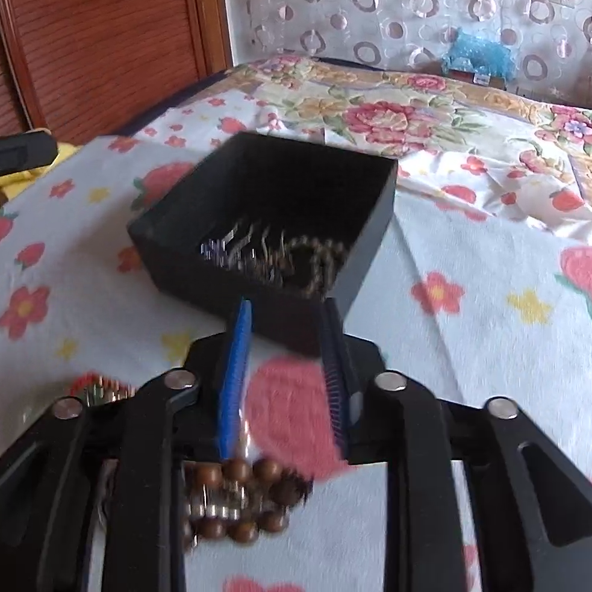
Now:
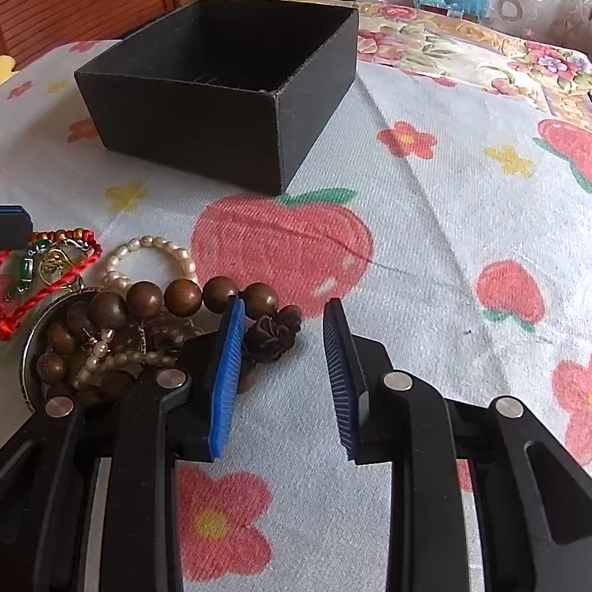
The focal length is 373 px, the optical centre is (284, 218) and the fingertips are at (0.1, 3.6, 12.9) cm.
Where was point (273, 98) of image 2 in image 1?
[323, 306]
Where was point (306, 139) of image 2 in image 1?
[347, 307]
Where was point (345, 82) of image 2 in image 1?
[383, 227]
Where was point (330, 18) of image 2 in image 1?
[372, 173]
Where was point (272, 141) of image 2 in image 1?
[319, 330]
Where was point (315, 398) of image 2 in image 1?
[344, 533]
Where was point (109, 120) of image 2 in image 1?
[163, 274]
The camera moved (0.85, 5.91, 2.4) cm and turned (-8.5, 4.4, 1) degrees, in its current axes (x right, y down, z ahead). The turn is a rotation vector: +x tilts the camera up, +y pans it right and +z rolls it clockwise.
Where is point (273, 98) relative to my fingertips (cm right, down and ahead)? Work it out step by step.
In image 1: (323, 306)
Lens distortion: small
With the camera's turn undone = (323, 306) rotated by (8.5, -4.4, -1) degrees = (295, 248)
Disparity in y = 248 - 98 = 150 px
Pixels from centre = 248 - 218 = 30 px
Depth = (focal length * move down - pixels from centre * move ahead) / disparity = (373 * 5.91 - 30 * 2.4) / 150 = (2204.43 - 72) / 150 = 2132.43 / 150 = 14.2 cm
Right of the camera: about -0.5 cm
Down from the camera: about -4.7 cm
From the fingertips = (right, down, depth) - fingertips = (-0.5, -4.7, 14.2) - (0.1, 3.6, 12.9) = (-0.6, -8.3, 1.3) cm
If I closed now, would that point be between the fingertips? no
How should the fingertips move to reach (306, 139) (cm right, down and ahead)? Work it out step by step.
In image 1: (347, 307)
Lens distortion: small
With the camera's turn undone = (347, 307) rotated by (8.5, -4.4, -1) degrees = (318, 249)
Disparity in y = 249 - 139 = 110 px
Pixels from centre = 249 - 218 = 31 px
Depth = (focal length * move down - pixels from centre * move ahead) / disparity = (373 * 5.91 - 31 * 2.4) / 110 = (2204.43 - 74.4) / 110 = 2130.03 / 110 = 19.4 cm
Right of the camera = (x - centre x) * depth / focal length = (306 - 284) * 19.4 / 373 = 1.1 cm
Down from the camera = (y - centre y) * depth / focal length = (139 - 218) * 19.4 / 373 = -4.1 cm
From the fingertips = (right, down, depth) - fingertips = (1.1, -4.1, 19.4) - (0.1, 3.6, 12.9) = (1.0, -7.7, 6.5) cm
If I closed now, would that point be between the fingertips? no
